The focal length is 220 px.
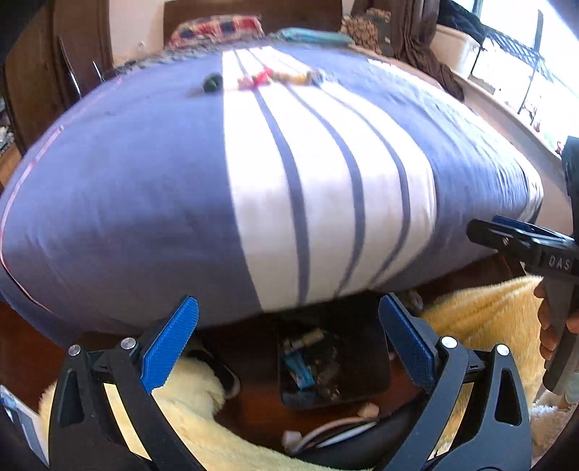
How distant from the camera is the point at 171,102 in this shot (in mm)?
253

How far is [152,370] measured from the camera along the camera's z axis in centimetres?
5.6

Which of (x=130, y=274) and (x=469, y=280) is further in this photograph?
(x=469, y=280)

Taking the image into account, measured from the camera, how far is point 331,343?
1.675 feet

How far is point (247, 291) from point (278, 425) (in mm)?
449

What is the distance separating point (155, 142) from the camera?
0.182 metres

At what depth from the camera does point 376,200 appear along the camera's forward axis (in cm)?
18.2

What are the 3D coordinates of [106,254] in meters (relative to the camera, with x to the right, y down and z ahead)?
(-0.157, 0.018, 0.141)

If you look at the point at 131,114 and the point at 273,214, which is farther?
the point at 131,114

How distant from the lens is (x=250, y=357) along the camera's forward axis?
496mm

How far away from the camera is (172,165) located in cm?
16.1

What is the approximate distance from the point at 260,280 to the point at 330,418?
479 millimetres

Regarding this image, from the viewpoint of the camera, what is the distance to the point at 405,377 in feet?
1.520

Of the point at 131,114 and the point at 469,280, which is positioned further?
the point at 469,280

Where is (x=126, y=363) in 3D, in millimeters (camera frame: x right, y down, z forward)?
(-54, 43, 49)

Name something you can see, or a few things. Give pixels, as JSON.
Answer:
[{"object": "dark wooden floor", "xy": [22, 348]}, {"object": "fluffy yellow garment", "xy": [481, 315]}, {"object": "black trash bin", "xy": [366, 366]}]

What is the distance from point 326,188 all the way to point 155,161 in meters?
0.151

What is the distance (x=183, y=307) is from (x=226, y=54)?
2.789 feet
